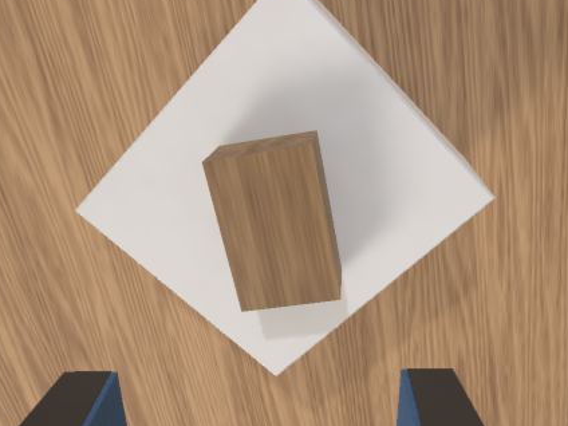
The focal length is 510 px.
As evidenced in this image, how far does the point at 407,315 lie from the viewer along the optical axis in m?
0.241

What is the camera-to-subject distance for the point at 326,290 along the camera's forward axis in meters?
0.158

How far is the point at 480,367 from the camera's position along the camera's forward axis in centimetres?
24.6

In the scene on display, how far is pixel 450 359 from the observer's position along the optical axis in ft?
0.808

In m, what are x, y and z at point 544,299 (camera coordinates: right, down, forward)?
(0.122, 0.040, 0.228)

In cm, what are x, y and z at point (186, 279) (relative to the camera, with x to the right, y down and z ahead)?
(-3.4, 2.4, 18.6)

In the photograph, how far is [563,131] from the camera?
201 mm

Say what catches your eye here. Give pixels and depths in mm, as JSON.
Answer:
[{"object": "box", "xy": [279, 95], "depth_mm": 158}, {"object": "block", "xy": [276, 220], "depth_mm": 152}]

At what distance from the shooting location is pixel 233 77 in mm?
158

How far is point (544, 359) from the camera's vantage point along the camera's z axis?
9.44 inches

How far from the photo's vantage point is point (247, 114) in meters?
0.162
